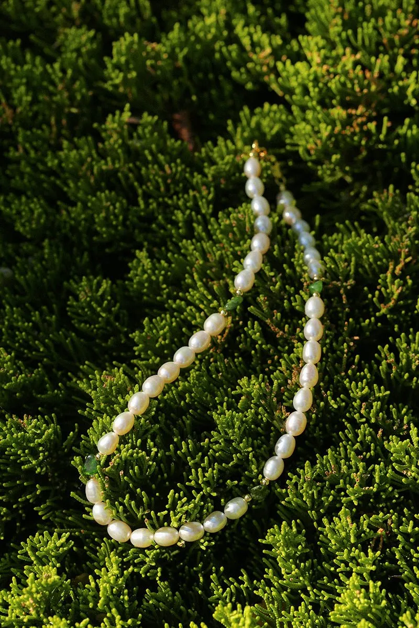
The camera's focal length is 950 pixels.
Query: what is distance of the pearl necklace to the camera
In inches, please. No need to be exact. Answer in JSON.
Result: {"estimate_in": 15}
